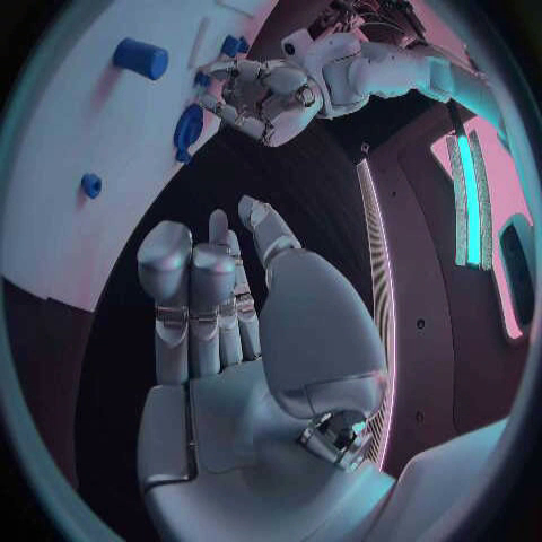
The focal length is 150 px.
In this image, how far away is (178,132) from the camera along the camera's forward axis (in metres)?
0.153

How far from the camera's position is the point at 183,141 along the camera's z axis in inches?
6.79

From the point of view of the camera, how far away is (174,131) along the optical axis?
0.150 metres

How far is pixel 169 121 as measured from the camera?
0.422 ft

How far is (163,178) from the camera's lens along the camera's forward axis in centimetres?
19.3

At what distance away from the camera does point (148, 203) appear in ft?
0.605

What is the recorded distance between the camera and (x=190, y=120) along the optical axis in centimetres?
15.3

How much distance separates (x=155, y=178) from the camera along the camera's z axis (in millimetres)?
170

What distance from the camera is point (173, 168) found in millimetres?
209
